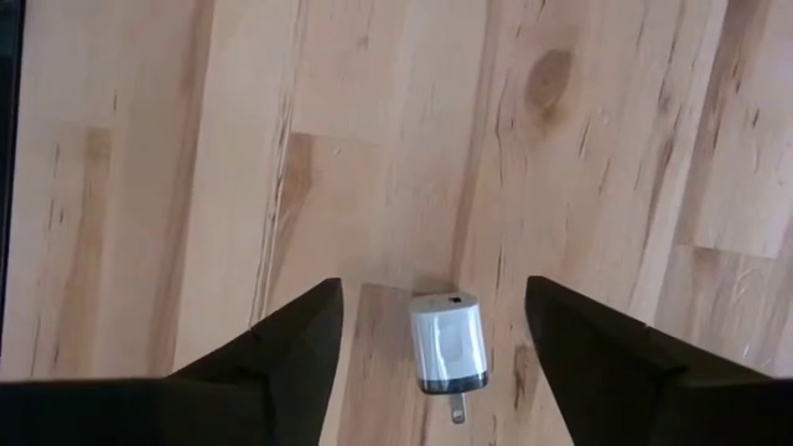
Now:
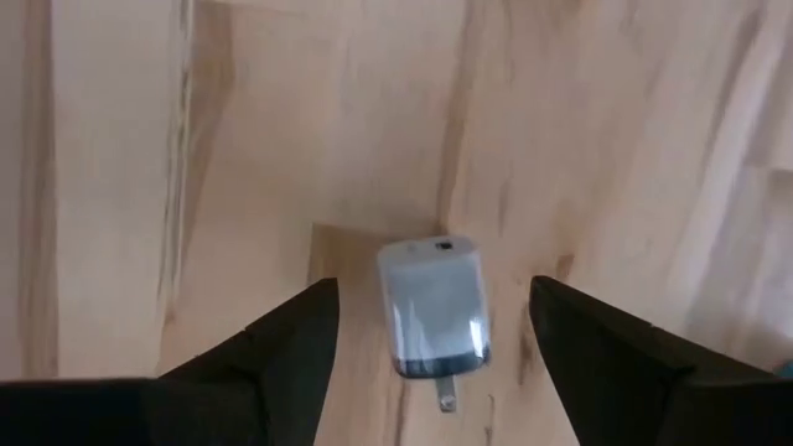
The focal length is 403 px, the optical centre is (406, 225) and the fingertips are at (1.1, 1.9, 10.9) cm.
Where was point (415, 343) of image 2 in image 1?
[434, 368]
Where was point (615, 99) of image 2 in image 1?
[576, 198]
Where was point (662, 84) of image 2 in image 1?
[608, 188]
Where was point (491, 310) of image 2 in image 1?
[490, 348]
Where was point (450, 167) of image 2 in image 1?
[460, 244]
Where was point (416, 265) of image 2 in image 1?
[435, 312]
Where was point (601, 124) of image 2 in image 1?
[567, 216]
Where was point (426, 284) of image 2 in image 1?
[441, 324]
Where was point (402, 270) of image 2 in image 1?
[424, 314]
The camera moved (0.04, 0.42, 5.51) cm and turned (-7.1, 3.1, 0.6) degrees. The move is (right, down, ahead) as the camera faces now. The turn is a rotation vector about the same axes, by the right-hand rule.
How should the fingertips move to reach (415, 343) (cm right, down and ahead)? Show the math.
In image 1: (434, 368)
Lens distortion: small
Corrected for the turn = (434, 368) rotated by (7.1, -3.1, -0.6) degrees = (413, 313)
Parallax in y = 313 - 343 = -30 px
Pixels from centre = 313 - 225 = 88 px
Depth = (focal length × move down - pixels from centre × move ahead) / parallax = (403 × 0.42 - 88 × 5.51) / (-30) = (169.26 - 484.88) / (-30) = -315.62 / (-30) = 10.5 cm
Right of the camera = (x - centre x) × depth / focal length = (415 - 406) × 10.5 / 403 = 0.2 cm
Down from the camera = (y - centre y) × depth / focal length = (343 - 225) × 10.5 / 403 = 3.1 cm
Offset = (right, down, depth) - fingertips = (0.2, 3.1, 10.5) - (1.1, 1.9, 10.9) = (-0.9, 1.2, -0.4) cm
Would the fingertips close on that exact spot? maybe
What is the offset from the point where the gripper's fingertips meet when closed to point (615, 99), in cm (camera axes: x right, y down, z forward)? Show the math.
In image 1: (576, 198)
Lens distortion: small
Corrected for the turn = (576, 198) rotated by (7.1, -3.1, -0.6) degrees = (553, 147)
Parallax in x = 553 - 615 = -62 px
Pixels from centre = 553 - 406 = 147 px
Depth = (focal length × move right - pixels from centre × move ahead) / parallax = (403 × 0.04 - 147 × 5.51) / (-62) = (16.12 - 809.97) / (-62) = -793.85 / (-62) = 12.8 cm
Right of the camera = (x - centre x) × depth / focal length = (615 - 406) × 12.8 / 403 = 6.6 cm
Down from the camera = (y - centre y) × depth / focal length = (99 - 225) × 12.8 / 403 = -4.0 cm
Offset = (right, down, depth) - fingertips = (6.6, -4.0, 12.8) - (1.1, 1.9, 10.9) = (5.5, -5.9, 1.9) cm
Would the fingertips close on that exact spot? no
